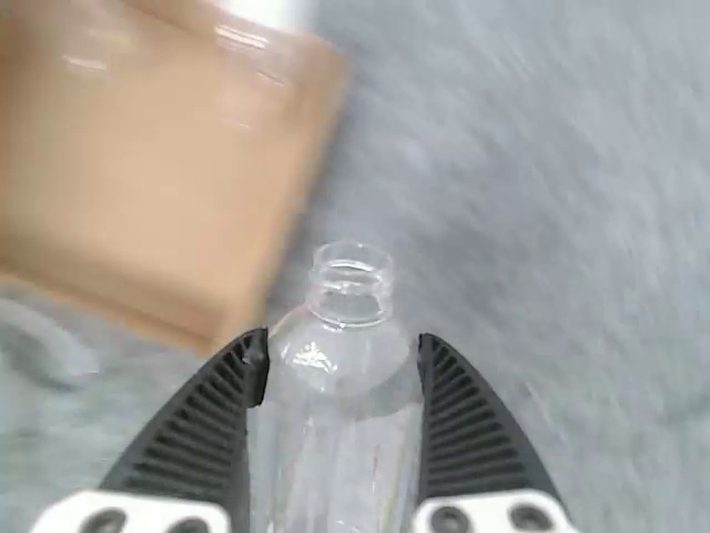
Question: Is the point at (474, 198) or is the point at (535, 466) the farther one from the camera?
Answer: the point at (474, 198)

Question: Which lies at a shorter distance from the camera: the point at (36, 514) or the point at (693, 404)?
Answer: the point at (36, 514)

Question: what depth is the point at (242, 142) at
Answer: about 286 mm

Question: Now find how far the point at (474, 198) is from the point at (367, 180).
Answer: about 67 mm

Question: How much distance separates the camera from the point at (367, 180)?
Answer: about 294 mm

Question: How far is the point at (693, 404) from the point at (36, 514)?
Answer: about 390 mm

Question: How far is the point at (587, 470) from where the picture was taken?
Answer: about 311 mm

